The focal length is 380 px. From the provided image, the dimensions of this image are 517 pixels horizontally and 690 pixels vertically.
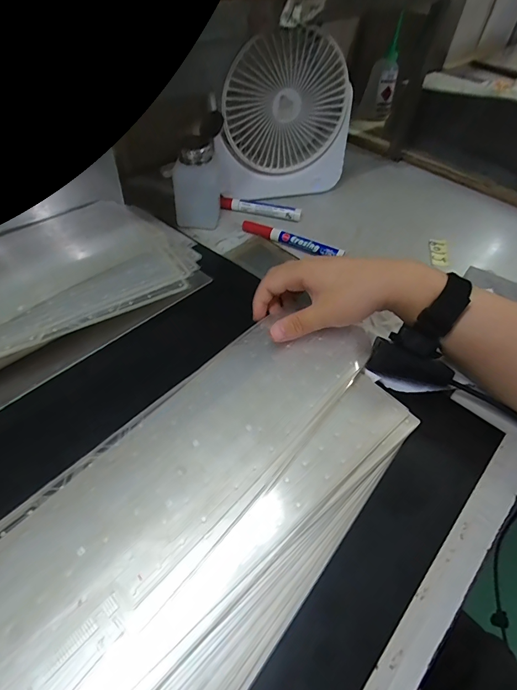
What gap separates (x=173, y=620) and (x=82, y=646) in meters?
0.049

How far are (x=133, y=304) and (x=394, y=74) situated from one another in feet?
2.430

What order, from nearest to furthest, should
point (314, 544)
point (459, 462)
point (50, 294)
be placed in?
point (314, 544) → point (459, 462) → point (50, 294)

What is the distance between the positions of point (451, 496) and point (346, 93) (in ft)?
1.591

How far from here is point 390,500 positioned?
0.296 metres

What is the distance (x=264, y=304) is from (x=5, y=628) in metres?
0.306

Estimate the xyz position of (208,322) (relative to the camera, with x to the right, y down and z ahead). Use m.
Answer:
(-0.069, -0.032, 0.530)

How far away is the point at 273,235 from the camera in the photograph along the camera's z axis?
19.74 inches

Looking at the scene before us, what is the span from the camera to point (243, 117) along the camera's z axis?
507 mm

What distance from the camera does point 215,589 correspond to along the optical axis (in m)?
0.234

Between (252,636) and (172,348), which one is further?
(172,348)

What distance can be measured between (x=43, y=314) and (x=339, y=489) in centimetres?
28.6

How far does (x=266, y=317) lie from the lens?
0.398 metres

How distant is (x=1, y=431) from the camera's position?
0.430 meters

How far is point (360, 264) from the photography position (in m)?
0.343

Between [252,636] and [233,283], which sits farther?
[233,283]

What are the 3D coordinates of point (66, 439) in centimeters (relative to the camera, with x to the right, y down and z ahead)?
(-23.8, 11.7, 47.3)

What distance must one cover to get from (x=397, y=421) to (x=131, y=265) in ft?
0.945

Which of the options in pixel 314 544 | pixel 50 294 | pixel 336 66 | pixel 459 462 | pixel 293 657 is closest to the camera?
pixel 293 657

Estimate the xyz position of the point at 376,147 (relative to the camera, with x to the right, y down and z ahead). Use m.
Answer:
(0.220, -0.368, 0.712)

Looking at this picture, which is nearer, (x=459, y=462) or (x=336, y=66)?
(x=459, y=462)

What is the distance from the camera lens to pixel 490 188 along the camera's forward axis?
649mm

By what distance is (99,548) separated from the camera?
0.801ft
